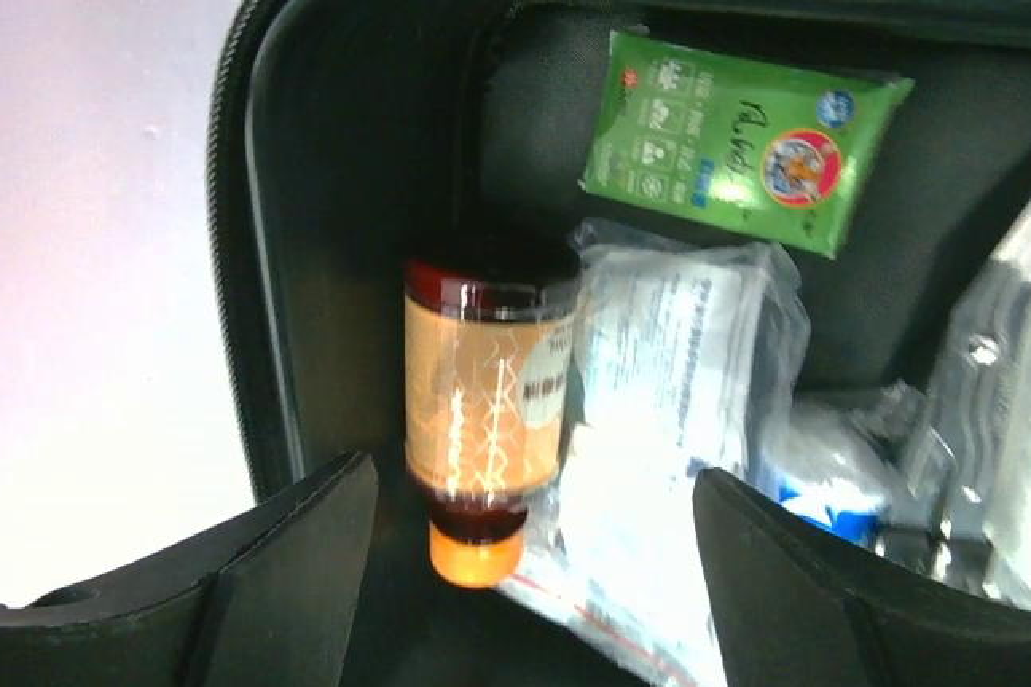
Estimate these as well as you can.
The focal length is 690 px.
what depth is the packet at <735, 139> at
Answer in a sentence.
Measured from the camera, the packet at <735, 139> is 13.7 cm away.
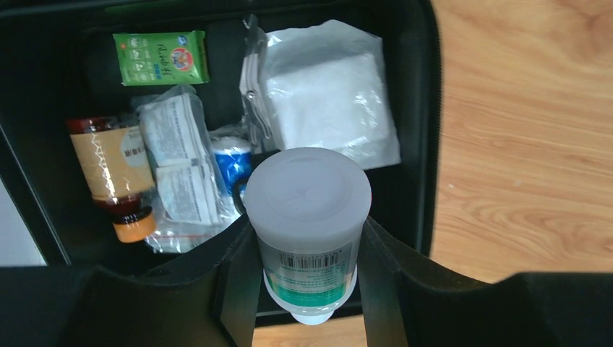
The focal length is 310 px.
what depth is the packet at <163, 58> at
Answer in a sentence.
Measured from the camera, the packet at <163, 58> is 21.1 cm away.
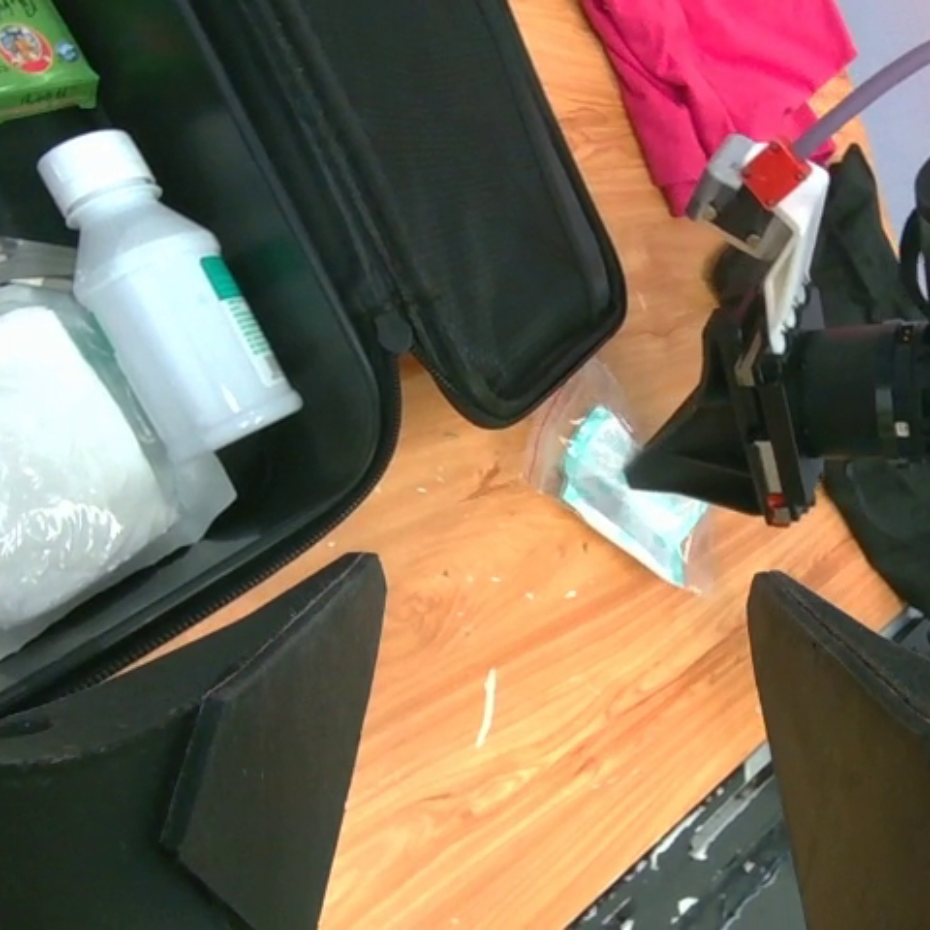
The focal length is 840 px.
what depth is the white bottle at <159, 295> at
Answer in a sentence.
Measured from the camera, the white bottle at <159, 295> is 24.8 cm away.
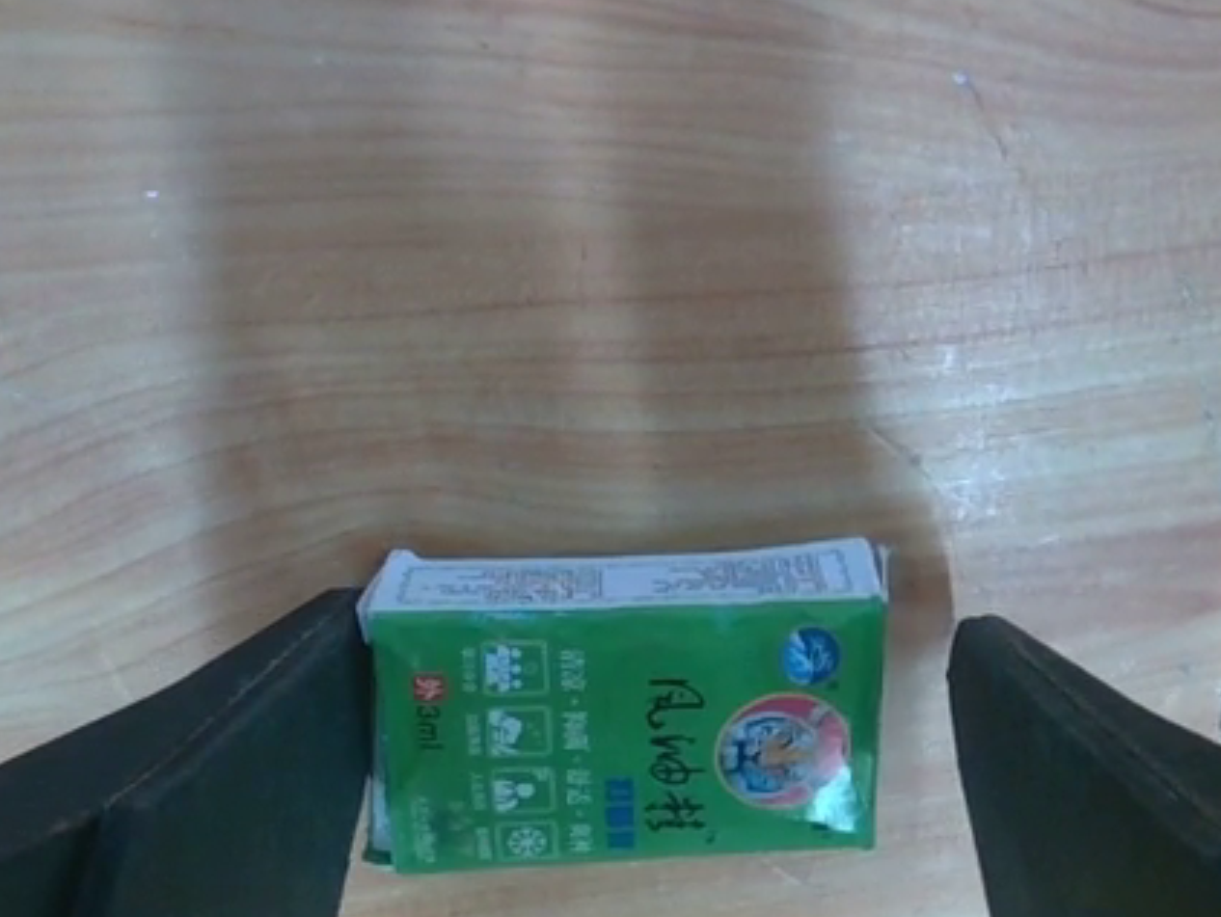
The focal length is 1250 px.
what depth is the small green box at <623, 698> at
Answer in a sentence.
Measured from the camera, the small green box at <623, 698> is 13.7 cm away.
